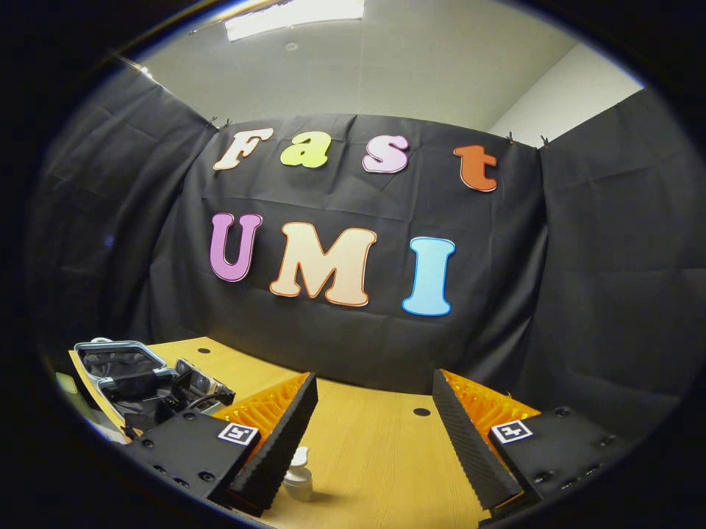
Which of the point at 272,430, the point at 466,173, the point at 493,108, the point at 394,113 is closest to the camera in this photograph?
the point at 272,430

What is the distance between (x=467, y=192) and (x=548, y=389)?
3.049 feet

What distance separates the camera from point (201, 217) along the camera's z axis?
38.27 inches

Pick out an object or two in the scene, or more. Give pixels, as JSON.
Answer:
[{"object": "open suitcase", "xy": [115, 361]}, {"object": "pump bottle", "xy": [298, 479]}]

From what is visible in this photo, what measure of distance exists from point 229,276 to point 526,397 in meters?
1.310

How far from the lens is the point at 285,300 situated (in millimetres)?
858

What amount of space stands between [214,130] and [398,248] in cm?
150.4

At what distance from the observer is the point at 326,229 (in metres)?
0.878

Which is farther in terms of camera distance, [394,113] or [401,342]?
[394,113]

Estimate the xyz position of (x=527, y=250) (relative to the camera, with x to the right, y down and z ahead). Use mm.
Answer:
(709, -73, 766)

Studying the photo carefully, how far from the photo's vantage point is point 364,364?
0.787m

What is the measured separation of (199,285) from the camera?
91.9 centimetres

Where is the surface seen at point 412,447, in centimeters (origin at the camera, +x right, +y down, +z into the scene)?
(13.5, 53.2, 41.1)

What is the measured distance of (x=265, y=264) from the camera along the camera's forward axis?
88.0cm

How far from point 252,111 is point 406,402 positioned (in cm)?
356.3

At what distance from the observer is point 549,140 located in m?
0.729

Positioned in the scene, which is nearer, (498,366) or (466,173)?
(498,366)

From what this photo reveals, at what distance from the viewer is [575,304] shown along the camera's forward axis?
51.2 cm
